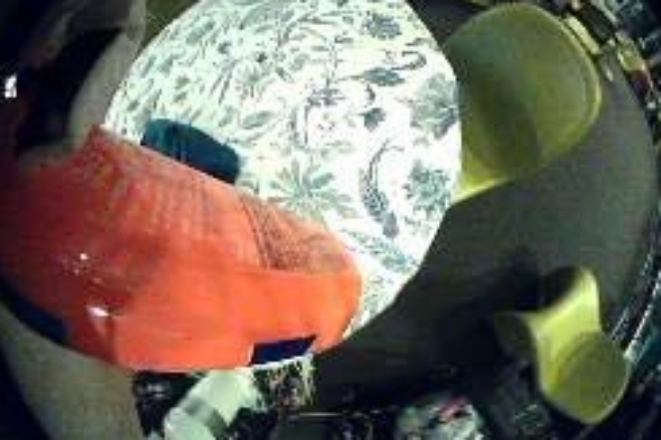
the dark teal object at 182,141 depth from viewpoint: 8.4 in
